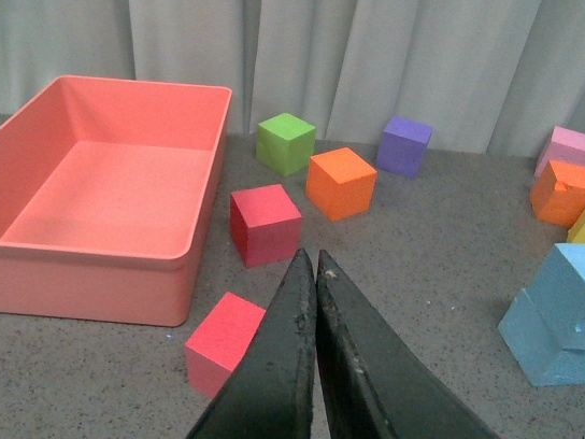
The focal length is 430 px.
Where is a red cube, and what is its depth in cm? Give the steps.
Position in the image: (226, 336)
Opposite edges: (190, 385), (246, 301)
Apparent span = √((246 − 190)² + (385 − 301)²) = 101 px
True span ≈ 8.0 cm
Depth = focal length × true span ÷ apparent span = 430 × 8.0 ÷ 101 = 34.1 cm
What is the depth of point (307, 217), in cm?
54.1
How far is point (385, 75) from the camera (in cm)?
64.1
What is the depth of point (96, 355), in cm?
37.0
